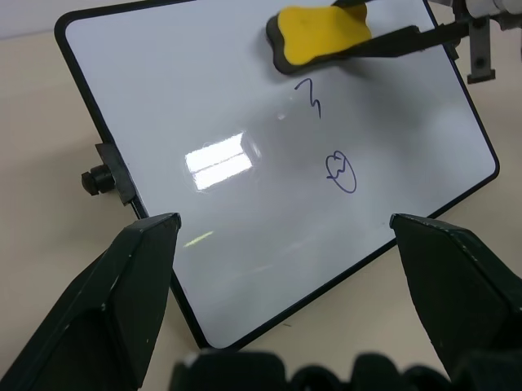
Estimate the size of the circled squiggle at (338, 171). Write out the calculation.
Physical size ≈ 2.8 cm
Edge pixels: (330, 155), (349, 193)
Apparent size = √((349 - 330)² + (193 - 155)²) = 42 px
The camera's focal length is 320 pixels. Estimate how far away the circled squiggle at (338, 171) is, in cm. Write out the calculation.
Depth = focal length × physical size / apparent size = 320 × 2.8 / 42 = 21.3 cm
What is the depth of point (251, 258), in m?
0.18
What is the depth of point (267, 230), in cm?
18.7
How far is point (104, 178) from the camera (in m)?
0.16
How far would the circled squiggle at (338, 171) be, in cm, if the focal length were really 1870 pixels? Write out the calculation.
Depth = focal length × physical size / apparent size = 1870 × 2.8 / 42 = 124.7 cm
